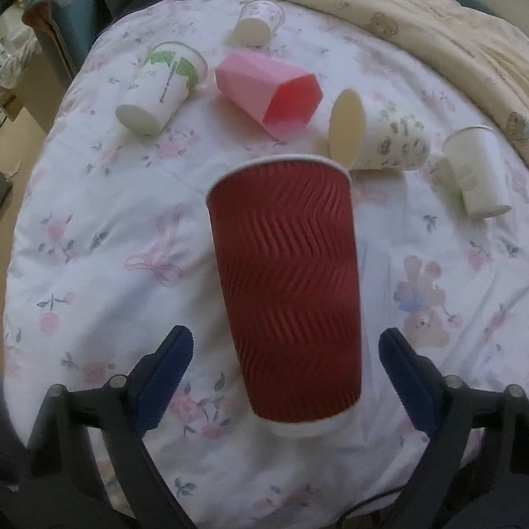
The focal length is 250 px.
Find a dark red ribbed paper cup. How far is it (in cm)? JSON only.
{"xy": [287, 289], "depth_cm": 10.2}
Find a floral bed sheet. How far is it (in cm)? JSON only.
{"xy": [100, 252], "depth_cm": 15.9}
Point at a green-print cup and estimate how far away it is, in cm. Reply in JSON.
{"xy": [161, 95], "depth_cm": 15.9}
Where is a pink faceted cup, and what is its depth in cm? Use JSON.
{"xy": [271, 95], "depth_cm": 15.8}
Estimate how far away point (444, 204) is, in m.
0.206
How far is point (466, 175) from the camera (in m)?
0.184
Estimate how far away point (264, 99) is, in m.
0.162
